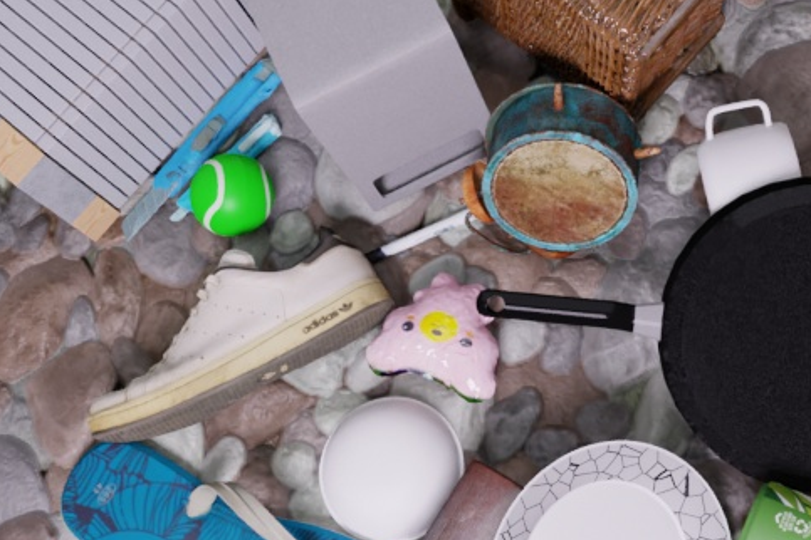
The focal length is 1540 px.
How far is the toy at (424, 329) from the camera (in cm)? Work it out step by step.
Edges: (366, 348), (499, 348)
True size across the line of sight ≈ 10.0 cm
Size in the image = 499 − 366 = 133 px
Distance = focal length × true size / size in the image = 1540 × 10.0 / 133 = 115.8 cm
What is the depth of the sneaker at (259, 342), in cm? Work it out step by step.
Edges: (87, 425), (377, 272)
True size across the line of sight ≈ 24.6 cm
Size in the image = √((377 − 87)² + (425 − 272)²) = 328 px
Distance = focal length × true size / size in the image = 1540 × 24.6 / 328 = 115.5 cm
